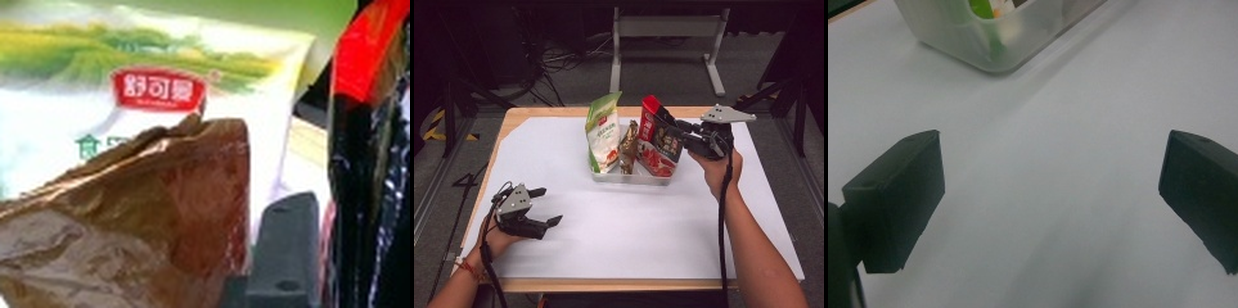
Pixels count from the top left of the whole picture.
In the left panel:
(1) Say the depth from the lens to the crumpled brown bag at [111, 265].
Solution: Roughly 182mm.
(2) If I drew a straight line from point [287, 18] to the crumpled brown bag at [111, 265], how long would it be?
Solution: Straight line: 143mm.
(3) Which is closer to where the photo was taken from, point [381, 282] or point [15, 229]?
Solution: It's point [381, 282].
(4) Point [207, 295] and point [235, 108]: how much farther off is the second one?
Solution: 74mm farther.
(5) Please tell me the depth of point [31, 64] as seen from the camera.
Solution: The depth is 261mm.
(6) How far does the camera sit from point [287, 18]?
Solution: Roughly 269mm from the viewpoint.
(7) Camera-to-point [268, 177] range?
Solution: Roughly 284mm.
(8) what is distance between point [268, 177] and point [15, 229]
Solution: They're about 139mm apart.
